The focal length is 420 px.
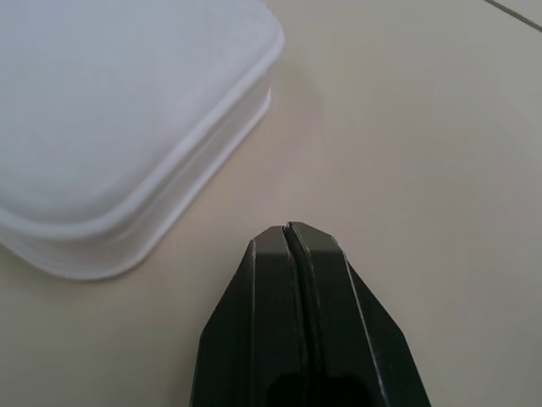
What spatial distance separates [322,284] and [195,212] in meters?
0.053

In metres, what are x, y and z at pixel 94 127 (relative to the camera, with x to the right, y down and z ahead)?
(-0.035, -0.015, 0.082)

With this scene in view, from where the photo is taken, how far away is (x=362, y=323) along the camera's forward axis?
6.1 cm

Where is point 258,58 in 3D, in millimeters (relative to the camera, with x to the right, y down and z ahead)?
(-3, -37, 105)

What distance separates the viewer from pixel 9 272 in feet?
0.309

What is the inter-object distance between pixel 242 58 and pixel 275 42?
0.015m

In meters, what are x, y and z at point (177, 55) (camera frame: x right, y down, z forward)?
(-0.022, -0.035, 0.096)

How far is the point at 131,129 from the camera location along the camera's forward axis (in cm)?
8.3

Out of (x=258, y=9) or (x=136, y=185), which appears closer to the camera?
(x=136, y=185)

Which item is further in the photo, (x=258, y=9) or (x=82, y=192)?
(x=258, y=9)

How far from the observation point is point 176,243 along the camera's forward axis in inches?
4.12

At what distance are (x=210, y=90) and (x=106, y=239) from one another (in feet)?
0.131

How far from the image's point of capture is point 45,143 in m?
0.078

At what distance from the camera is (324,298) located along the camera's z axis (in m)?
0.064

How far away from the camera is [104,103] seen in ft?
0.278

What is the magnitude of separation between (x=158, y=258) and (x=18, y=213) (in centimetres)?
3.6

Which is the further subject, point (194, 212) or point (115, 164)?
point (194, 212)

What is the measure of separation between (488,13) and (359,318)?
0.601 ft

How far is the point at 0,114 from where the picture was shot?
0.259 ft

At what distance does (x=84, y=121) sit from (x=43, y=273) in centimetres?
3.9

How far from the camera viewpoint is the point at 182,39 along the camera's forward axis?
0.325ft
